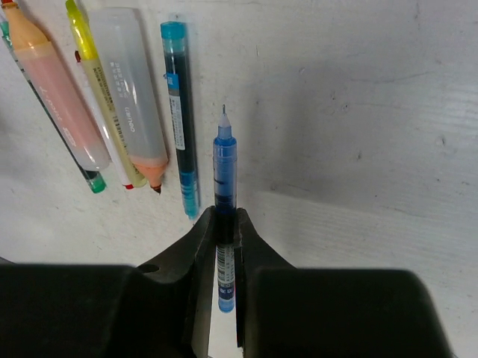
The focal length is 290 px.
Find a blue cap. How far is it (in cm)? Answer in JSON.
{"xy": [173, 30], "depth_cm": 11.9}
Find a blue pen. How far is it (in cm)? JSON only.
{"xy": [225, 156], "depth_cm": 11.4}
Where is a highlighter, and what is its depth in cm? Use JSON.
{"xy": [35, 52], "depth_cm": 15.2}
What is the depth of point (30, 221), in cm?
33.8
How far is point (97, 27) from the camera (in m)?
0.126
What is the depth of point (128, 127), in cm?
15.5
